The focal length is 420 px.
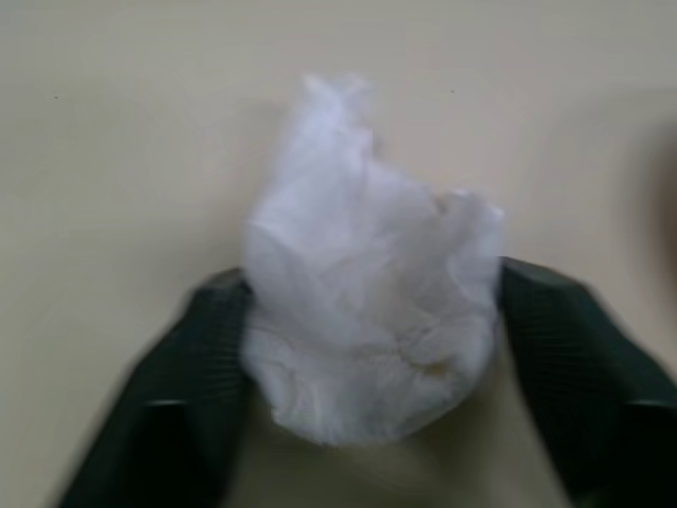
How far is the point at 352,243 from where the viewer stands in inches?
3.55

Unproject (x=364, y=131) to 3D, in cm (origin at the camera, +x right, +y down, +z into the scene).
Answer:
(0.7, -2.9, 10.1)

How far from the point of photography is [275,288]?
0.082 meters

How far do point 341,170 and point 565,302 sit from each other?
5.1 centimetres

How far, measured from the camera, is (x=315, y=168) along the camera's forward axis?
92 millimetres

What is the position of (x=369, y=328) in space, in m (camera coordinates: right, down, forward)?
(0.007, 0.015, 0.081)

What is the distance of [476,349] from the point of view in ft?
0.254

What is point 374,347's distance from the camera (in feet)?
0.262

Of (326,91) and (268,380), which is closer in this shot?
(268,380)

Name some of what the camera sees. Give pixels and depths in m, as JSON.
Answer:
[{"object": "white crumpled tissue", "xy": [364, 319], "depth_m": 0.082}]

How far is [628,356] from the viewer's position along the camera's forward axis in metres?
0.063

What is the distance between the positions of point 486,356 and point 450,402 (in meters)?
0.011

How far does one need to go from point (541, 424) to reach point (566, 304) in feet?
0.071

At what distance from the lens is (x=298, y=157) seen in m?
0.093

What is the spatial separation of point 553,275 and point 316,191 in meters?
0.050

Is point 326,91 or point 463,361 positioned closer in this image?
point 463,361

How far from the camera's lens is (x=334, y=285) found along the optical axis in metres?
0.084
